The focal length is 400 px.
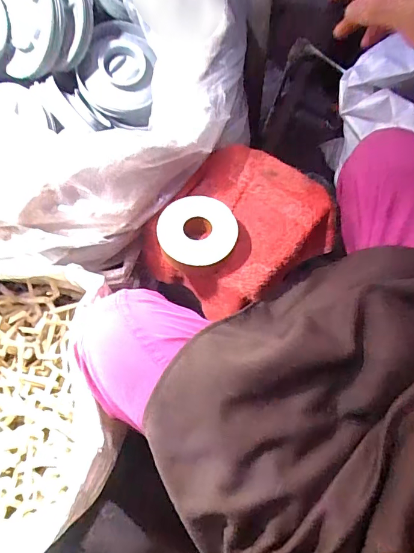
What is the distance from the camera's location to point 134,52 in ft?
1.930

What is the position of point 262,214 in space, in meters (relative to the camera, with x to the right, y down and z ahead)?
(0.076, -0.086, 0.545)

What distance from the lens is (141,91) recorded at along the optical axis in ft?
1.854

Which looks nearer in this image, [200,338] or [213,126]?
[200,338]

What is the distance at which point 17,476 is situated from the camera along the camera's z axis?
443 mm

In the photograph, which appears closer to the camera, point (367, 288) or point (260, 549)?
point (260, 549)

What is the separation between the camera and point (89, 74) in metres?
0.583

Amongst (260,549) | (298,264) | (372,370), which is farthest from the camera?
(298,264)

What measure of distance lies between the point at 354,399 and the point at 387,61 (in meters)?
0.494

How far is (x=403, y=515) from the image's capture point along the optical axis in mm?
310

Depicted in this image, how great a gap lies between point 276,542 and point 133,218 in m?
0.382

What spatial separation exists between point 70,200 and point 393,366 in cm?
39.9

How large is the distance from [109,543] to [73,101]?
2.052 feet

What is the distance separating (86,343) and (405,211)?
15.16 inches

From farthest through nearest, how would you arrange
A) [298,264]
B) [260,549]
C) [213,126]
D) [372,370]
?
[298,264], [213,126], [372,370], [260,549]

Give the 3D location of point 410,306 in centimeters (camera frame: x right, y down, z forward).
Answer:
(21.7, 3.2, 42.3)

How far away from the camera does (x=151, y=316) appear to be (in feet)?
1.270

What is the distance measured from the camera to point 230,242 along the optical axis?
1.645 ft

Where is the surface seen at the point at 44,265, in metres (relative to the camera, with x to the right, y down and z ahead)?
(-0.191, -0.012, 0.468)

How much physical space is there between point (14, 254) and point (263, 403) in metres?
0.316

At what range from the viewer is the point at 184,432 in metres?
0.354

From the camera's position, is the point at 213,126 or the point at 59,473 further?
the point at 213,126

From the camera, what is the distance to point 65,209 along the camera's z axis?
0.459 meters
